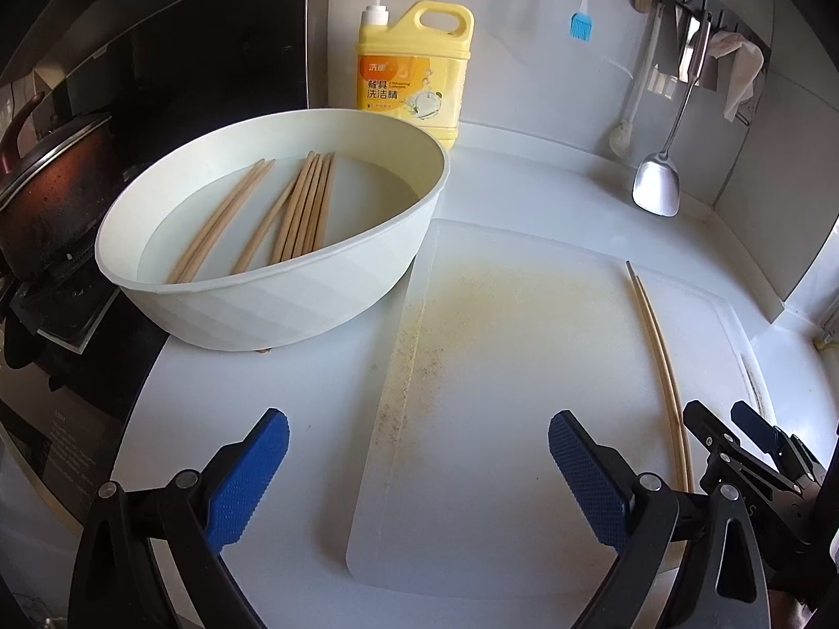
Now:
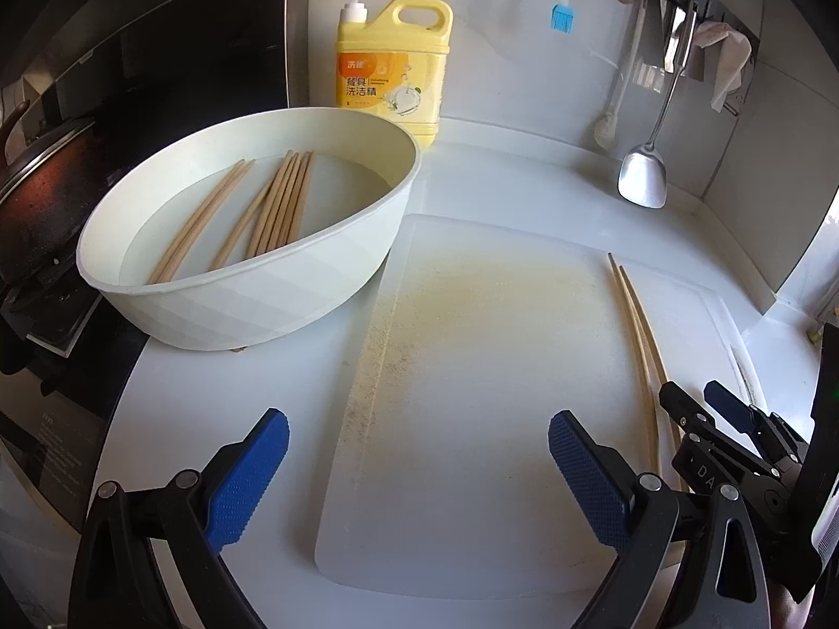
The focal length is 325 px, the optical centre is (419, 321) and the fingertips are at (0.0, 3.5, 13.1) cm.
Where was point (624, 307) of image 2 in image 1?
[643, 316]
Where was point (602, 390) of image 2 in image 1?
[619, 398]
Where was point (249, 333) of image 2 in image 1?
[278, 334]
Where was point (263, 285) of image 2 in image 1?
[298, 287]
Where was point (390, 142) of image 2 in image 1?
[416, 147]
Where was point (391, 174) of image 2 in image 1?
[417, 179]
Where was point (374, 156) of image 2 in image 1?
[399, 160]
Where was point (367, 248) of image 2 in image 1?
[397, 253]
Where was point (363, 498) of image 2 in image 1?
[394, 500]
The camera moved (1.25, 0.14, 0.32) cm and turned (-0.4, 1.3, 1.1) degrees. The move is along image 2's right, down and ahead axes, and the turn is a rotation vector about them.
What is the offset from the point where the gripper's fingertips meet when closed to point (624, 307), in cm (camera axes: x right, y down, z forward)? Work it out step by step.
Same point in image 1: (643, 316)
Lens distortion: too large to triangulate
Estimated depth ≈ 22.5 cm
Right of the camera ≈ 16.5 cm
Down from the camera ≈ -1.1 cm
From the fingertips = (right, down, depth) − fingertips = (16.5, -1.1, 22.5) − (0.0, 3.5, 13.1) = (16.5, -4.6, 9.4) cm
Between the fingers? no
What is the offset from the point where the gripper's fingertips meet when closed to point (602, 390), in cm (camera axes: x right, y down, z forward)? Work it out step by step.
Same point in image 1: (619, 398)
Lens distortion: too large to triangulate
Estimated depth ≈ 17.6 cm
Right of the camera ≈ 11.4 cm
Down from the camera ≈ 4.3 cm
From the fingertips = (right, down, depth) − fingertips = (11.4, 4.3, 17.6) − (0.0, 3.5, 13.1) = (11.4, 0.8, 4.5) cm
Between the fingers? no
